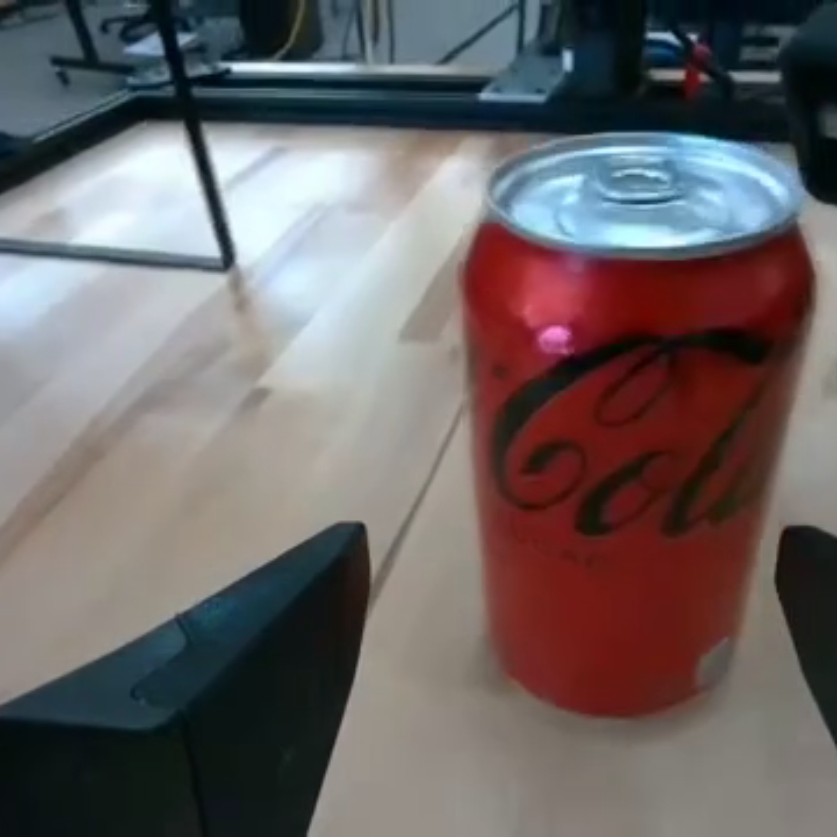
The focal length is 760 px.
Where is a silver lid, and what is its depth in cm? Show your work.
Location: (626, 196)
Endpoints: (489, 196), (800, 196)
Size in pixels = 800 - 489 = 311 px
Actual size ≈ 5.2 cm
Distance = focal length * actual size / size in pixels = 760 * 5.2 / 311 = 12.7 cm
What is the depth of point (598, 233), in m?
0.120
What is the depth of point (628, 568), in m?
0.146
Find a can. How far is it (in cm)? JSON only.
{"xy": [635, 266], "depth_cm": 11.7}
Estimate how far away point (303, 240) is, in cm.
41.0
